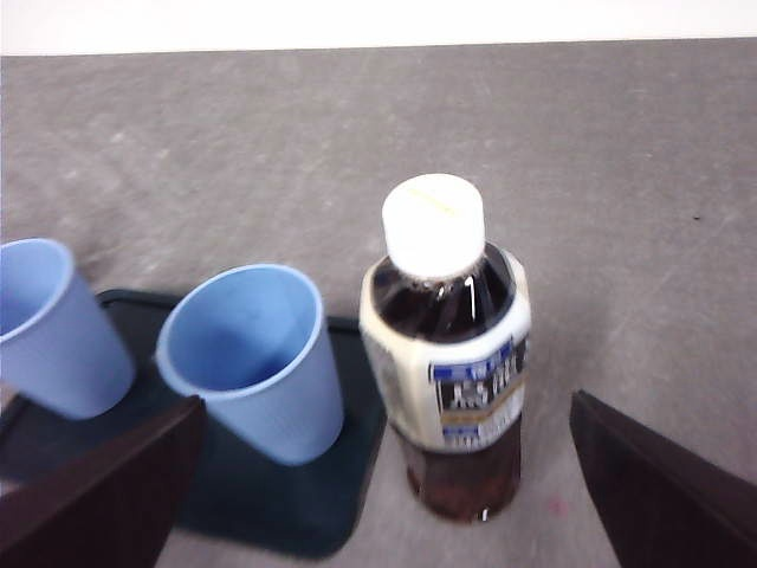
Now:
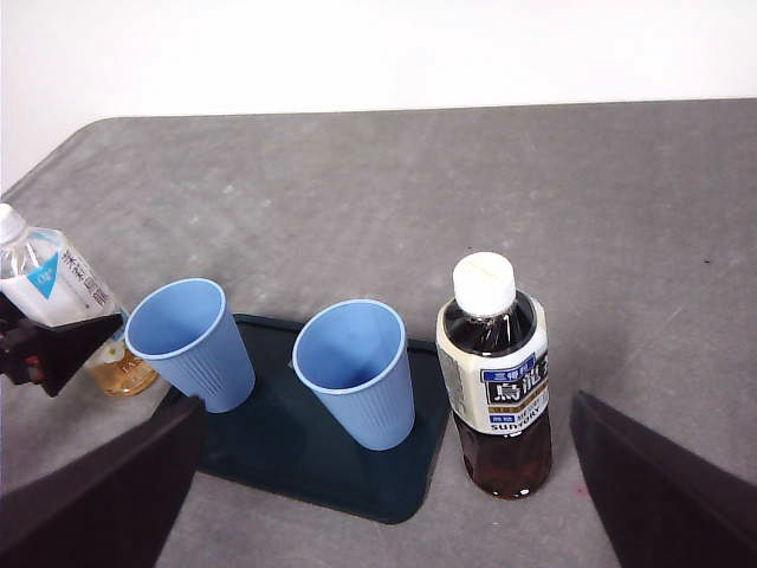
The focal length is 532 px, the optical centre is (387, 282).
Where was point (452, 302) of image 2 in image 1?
[384, 260]
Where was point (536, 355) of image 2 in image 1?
[514, 339]
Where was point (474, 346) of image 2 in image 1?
[419, 326]
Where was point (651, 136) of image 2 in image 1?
[621, 78]
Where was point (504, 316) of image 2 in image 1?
[466, 279]
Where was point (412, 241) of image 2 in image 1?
[343, 198]
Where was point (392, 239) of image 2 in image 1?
[319, 196]
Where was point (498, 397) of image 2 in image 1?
[455, 403]
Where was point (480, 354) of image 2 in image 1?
[429, 339]
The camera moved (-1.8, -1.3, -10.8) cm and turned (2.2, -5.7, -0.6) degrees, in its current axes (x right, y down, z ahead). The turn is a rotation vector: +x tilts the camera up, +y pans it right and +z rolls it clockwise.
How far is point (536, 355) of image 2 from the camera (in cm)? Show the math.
Same point in image 1: (514, 339)
Lens distortion: small
Without the rotation = (514, 339) rotated by (-2.2, 5.7, 0.6) degrees = (572, 363)
Parallax in x = 572 - 536 = 36 px
Pixels from centre = 572 - 387 = 185 px
Depth = (focal length * move right - pixels from centre * move ahead) / parallax = (532 * (-1.8) - 185 * (-10.8)) / 36 = (-957.6 - (-1998)) / 36 = 1040.4 / 36 = 28.9 cm
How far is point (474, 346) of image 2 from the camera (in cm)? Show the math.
Same point in image 1: (419, 326)
Lens distortion: small
Without the rotation = (419, 326) rotated by (-2.2, 5.7, 0.6) degrees = (472, 348)
Parallax in x = 472 - 474 = -2 px, too small to triangulate
Depth: about 27.7 cm
